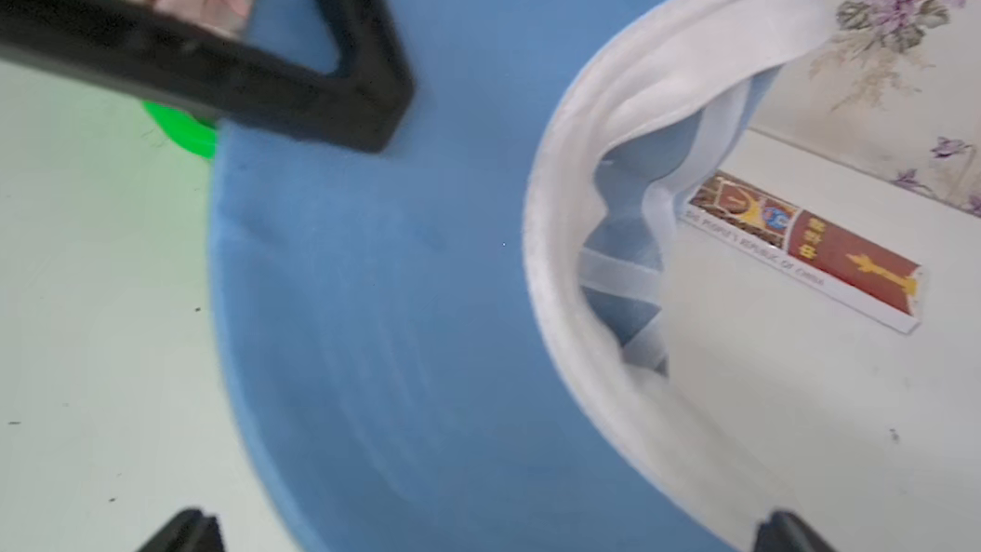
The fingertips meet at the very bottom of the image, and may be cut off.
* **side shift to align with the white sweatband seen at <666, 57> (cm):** right by 4.3
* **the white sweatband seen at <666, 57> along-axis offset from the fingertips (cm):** 7.9
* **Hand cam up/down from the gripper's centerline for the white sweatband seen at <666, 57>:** up
